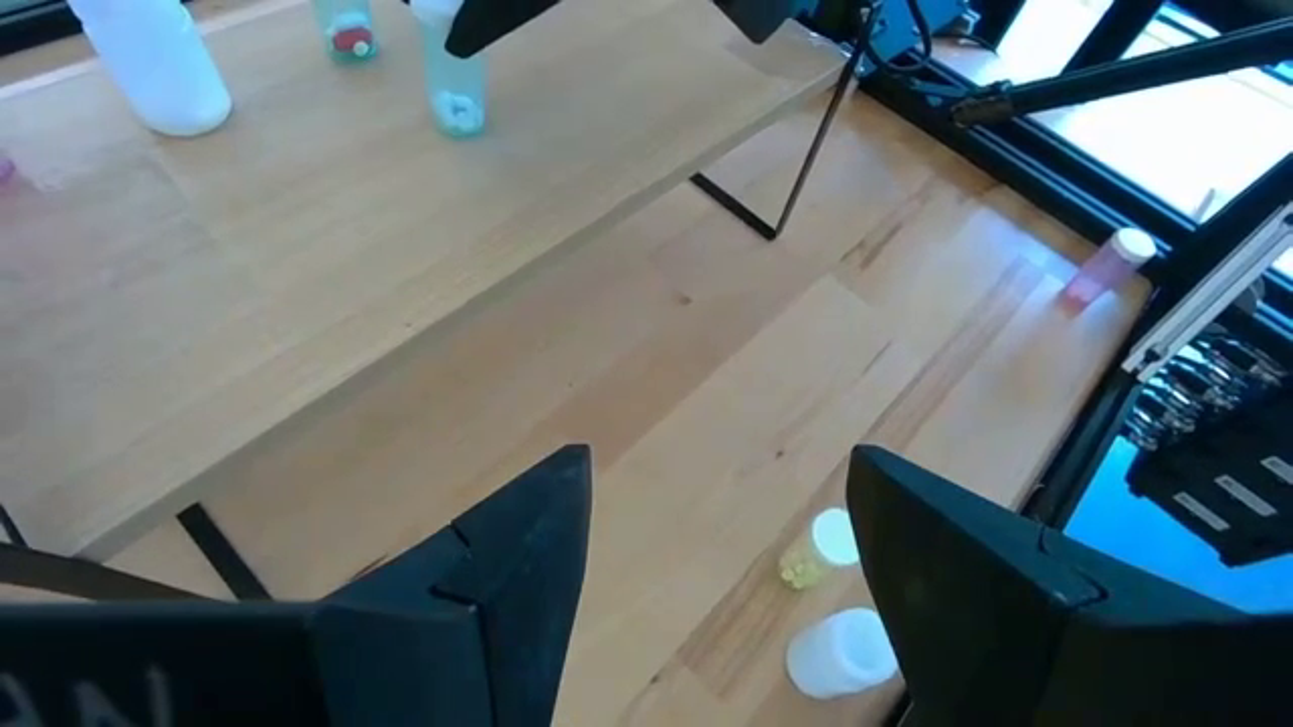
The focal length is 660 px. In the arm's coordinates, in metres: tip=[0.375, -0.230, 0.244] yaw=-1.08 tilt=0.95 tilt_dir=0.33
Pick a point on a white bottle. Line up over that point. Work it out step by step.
White bottle: at (142, 31)
Spot straight below the gripper: (559, 689)
Gap right in the picture ≈ -0.181 m
Gap up in the picture ≈ 0.179 m
Picture right, in the arm's axes = (cos(yaw), sin(yaw)) = (cos(-1.08), sin(-1.08)) = (0.471, -0.882)
Picture up, in the arm's axes = (-sin(yaw), cos(yaw)) = (0.882, 0.471)
Move = gap right × picture right + gap up × picture up = -0.181 × (0.471, -0.882) + 0.179 × (0.882, 0.471) = (0.073, 0.244) m
Goal = tip + move = (0.375, -0.230) + (0.073, 0.244) = (0.448, 0.014) m
Distance to move = √(0.073² + 0.244²) = 0.255 m
Lined up before moving (within 0.02 m)? 0.255 ≥ 0.02, so no
